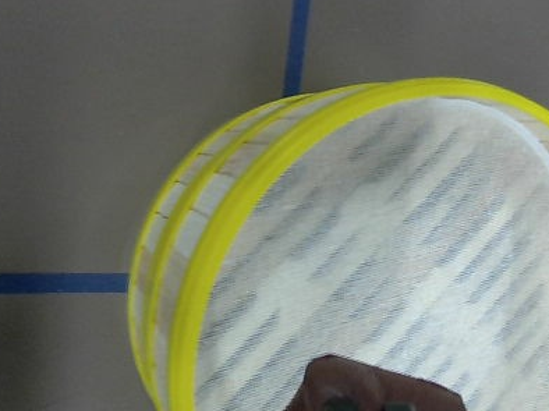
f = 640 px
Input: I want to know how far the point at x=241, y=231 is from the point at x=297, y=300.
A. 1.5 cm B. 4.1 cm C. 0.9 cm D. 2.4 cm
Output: B.
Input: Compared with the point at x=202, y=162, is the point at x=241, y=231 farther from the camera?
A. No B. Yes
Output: A.
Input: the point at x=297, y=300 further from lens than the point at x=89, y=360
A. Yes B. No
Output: B.
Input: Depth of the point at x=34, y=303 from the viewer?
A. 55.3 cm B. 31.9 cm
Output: B.
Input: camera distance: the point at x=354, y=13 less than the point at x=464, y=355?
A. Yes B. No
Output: B.
